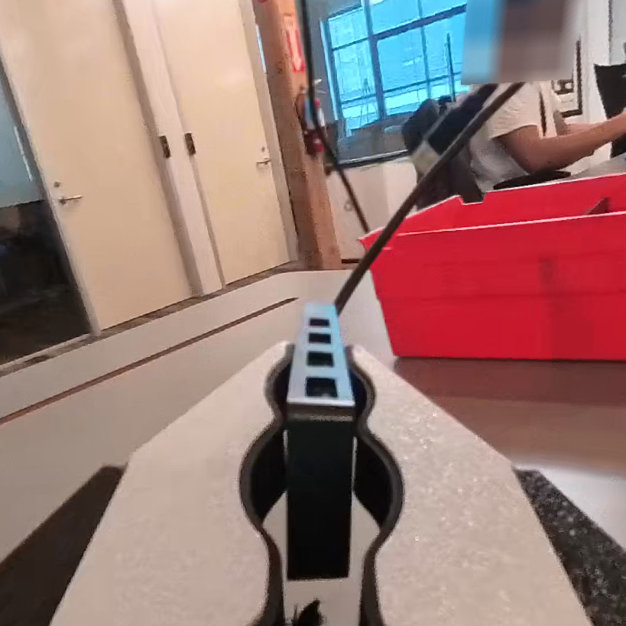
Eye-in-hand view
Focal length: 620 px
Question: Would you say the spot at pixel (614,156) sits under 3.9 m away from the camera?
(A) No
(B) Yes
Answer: B

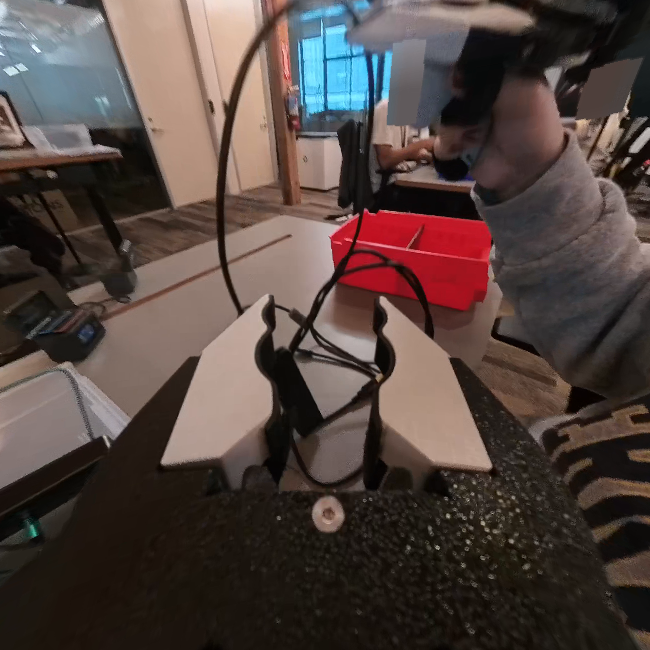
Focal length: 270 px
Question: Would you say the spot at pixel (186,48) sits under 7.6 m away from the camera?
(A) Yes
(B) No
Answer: A

